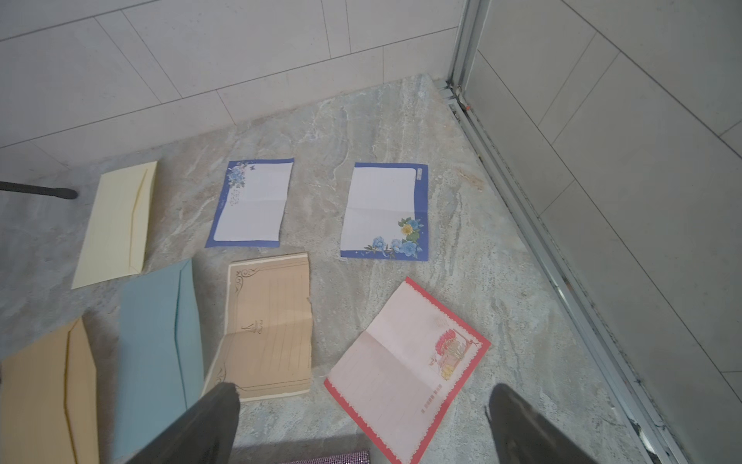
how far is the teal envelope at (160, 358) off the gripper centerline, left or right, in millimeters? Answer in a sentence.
Laterally, the teal envelope at (160, 358) lies away from the gripper tips by 271 millimeters to the left.
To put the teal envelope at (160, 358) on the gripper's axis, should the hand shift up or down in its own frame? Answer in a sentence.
In gripper coordinates, the vertical direction toward the teal envelope at (160, 358) is down.
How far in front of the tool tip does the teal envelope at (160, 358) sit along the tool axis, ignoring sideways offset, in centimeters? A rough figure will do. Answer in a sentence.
Along where the gripper points, the separation between its tips and the teal envelope at (160, 358) is 19 centimeters.
